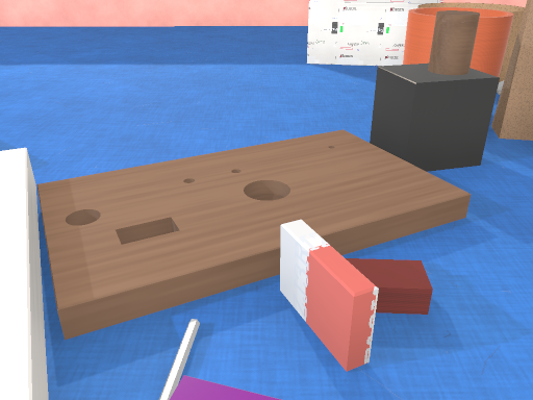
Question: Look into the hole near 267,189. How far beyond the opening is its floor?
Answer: 0.4 inches

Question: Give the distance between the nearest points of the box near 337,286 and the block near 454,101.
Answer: 5.8 inches

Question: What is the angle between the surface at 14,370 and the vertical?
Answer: 90 deg

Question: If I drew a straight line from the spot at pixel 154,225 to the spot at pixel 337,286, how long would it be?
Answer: 4.5 inches

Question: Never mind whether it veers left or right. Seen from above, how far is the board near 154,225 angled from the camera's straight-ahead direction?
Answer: 64 deg

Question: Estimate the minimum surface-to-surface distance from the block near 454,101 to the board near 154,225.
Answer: 0.3 inches

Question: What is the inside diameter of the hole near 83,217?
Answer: 0.7 inches

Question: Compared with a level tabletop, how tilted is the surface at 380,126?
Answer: 90 deg

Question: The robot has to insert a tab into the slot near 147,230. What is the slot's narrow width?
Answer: 0.6 inches

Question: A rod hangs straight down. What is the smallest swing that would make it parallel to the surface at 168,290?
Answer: 0 deg

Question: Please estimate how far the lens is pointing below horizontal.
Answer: 27 deg

